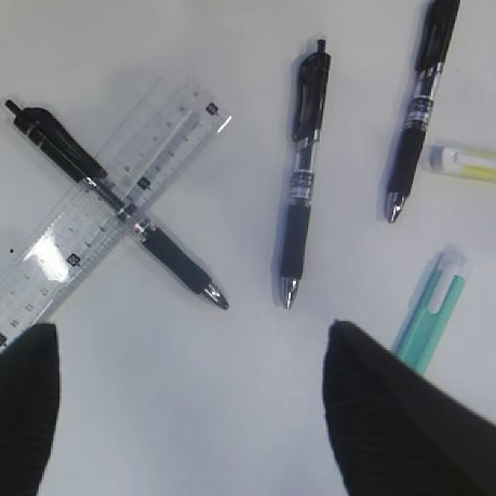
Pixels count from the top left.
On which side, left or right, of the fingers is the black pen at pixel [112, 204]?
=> left
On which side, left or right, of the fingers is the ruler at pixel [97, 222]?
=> left
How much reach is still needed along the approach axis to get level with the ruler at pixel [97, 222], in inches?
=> 5.5
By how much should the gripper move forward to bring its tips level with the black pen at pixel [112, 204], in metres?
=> 0.145
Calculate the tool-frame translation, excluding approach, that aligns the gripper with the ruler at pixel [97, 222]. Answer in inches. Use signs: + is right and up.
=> -1.8, -0.8
